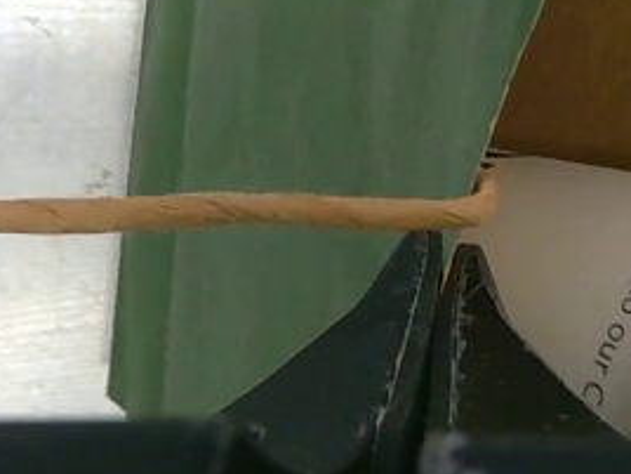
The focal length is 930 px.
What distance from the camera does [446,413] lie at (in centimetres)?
7.9

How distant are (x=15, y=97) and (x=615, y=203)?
272 millimetres

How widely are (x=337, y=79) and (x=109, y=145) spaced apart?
0.693ft

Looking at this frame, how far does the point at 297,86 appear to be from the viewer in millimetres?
212

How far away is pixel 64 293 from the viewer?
395 millimetres

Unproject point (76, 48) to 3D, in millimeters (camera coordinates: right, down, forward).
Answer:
(-91, -74, 375)

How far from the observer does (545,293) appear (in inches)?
6.17

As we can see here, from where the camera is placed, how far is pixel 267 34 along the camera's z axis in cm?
23.3

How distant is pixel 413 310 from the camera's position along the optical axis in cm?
10.8

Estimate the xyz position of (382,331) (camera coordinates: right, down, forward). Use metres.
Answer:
(0.007, 0.010, 0.101)

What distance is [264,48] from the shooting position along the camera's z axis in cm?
23.4

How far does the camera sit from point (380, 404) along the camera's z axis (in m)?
0.08

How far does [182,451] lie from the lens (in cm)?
3.5

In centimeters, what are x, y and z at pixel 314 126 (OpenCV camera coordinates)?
(0.0, -2.4, 20.2)
